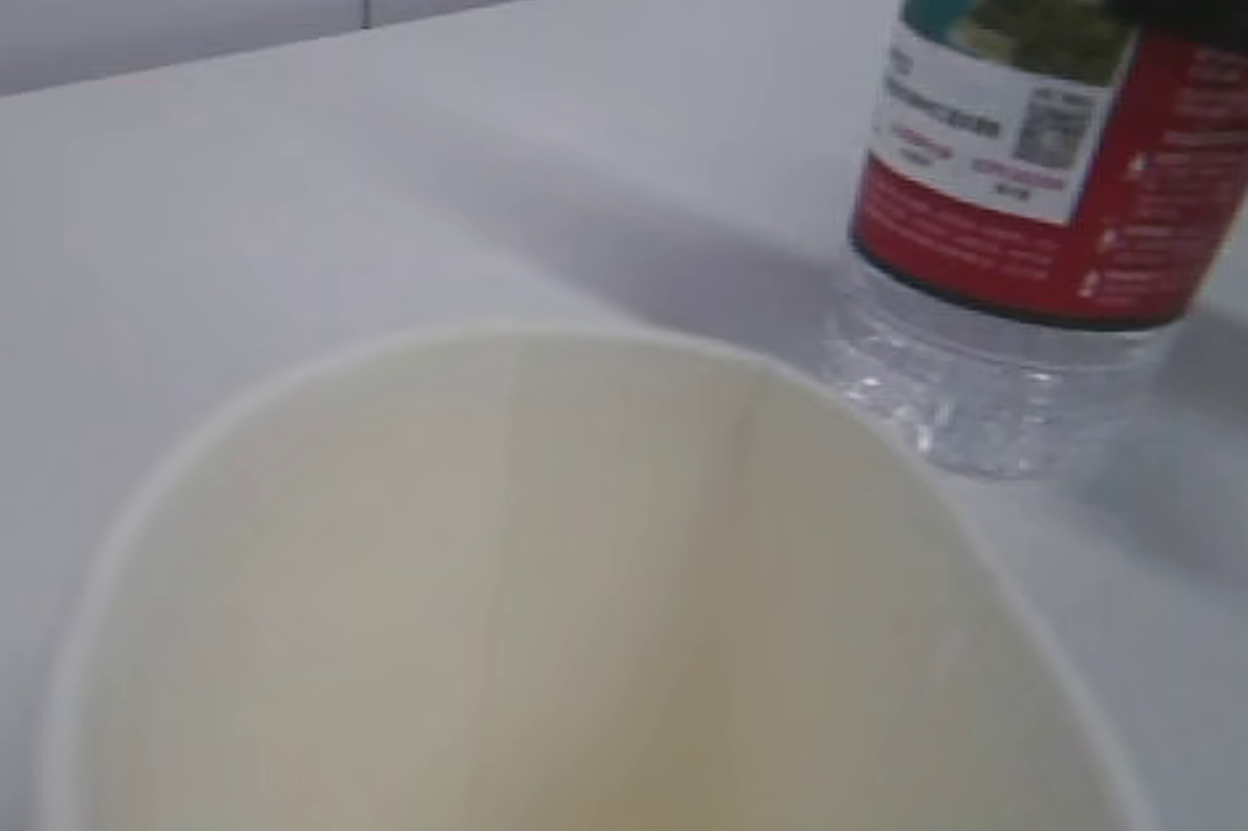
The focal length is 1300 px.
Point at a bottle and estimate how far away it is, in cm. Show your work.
Pixel: (1060, 165)
Edge pixels: (874, 115), (1204, 275)
Size in pixels = √((1204 − 874)² + (275 − 115)²) = 367 px
Actual size ≈ 6.8 cm
Depth = focal length × actual size ÷ size in pixels = 1300 × 6.8 ÷ 367 = 24.1 cm
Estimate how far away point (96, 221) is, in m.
0.31
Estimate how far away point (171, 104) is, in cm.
37.5
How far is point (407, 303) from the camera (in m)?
0.30
